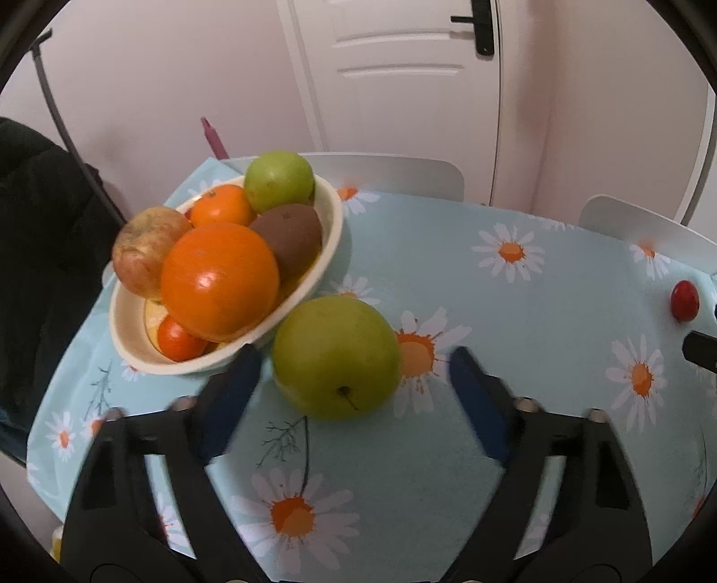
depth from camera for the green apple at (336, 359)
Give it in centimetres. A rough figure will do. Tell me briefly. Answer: Looking through the camera, the green apple at (336, 359) is about 9 centimetres away.
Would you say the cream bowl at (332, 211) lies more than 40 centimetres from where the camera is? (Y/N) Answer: N.
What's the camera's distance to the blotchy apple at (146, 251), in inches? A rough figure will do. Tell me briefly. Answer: The camera sees the blotchy apple at (146, 251) at a depth of 6 inches.
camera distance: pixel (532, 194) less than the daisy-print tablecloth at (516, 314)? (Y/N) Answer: N.
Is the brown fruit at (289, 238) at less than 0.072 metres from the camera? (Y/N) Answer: N.
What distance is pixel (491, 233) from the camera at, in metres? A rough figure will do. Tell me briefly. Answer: The camera is separated from pixel (491, 233) by 0.18 metres.
